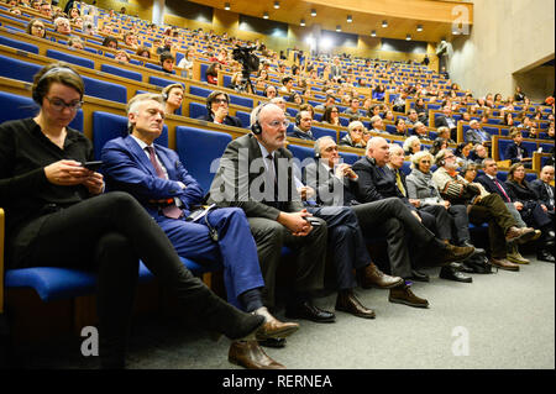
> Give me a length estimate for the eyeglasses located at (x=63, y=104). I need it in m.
About 0.15 metres
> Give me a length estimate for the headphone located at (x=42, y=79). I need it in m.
About 0.19 metres
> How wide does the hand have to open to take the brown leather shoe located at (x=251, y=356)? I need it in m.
About 0.11 metres
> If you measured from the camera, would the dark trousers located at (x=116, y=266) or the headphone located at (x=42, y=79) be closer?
The dark trousers
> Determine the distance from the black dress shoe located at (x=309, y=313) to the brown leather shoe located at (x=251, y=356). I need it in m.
About 0.64 metres
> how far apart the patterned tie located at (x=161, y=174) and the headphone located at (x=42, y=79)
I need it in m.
About 0.68 metres
